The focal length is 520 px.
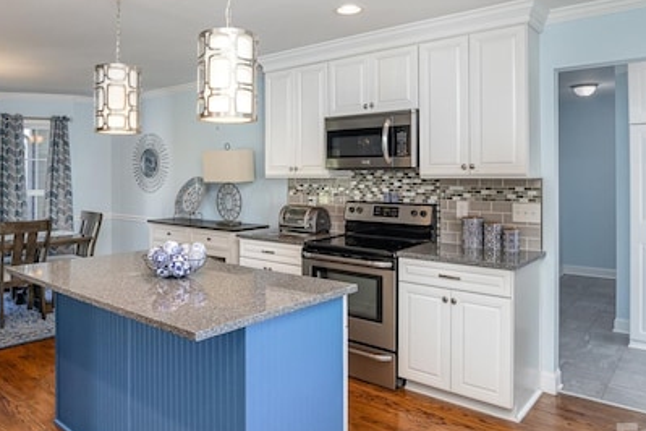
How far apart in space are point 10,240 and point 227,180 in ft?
7.93

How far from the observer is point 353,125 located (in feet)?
12.9

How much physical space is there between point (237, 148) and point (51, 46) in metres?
2.02

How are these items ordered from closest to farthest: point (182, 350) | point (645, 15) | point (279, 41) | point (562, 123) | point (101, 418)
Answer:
point (182, 350), point (101, 418), point (645, 15), point (279, 41), point (562, 123)

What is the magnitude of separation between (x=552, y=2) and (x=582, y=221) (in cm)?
497

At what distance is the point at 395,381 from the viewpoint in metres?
3.57

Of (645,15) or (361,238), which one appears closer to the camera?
(645,15)

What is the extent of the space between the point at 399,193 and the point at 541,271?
44.6 inches

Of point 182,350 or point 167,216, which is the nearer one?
point 182,350

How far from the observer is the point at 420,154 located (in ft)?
12.1

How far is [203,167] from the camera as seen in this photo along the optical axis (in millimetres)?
5299

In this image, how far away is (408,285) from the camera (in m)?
3.46

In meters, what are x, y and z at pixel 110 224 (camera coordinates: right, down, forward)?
(-2.99, 0.13, 7.08)

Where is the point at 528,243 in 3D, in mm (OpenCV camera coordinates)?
(1327, 172, 3615)

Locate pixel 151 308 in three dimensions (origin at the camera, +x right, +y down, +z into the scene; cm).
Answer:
(-63, 34, 188)

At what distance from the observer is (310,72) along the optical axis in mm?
4192

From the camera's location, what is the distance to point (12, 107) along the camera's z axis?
618cm

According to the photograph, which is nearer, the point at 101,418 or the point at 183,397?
the point at 183,397

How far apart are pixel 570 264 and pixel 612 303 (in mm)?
1684

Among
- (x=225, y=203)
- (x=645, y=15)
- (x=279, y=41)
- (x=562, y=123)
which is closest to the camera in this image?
(x=645, y=15)

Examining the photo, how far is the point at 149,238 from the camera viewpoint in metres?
5.92

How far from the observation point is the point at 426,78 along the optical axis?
3.61 m

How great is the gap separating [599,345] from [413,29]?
300cm
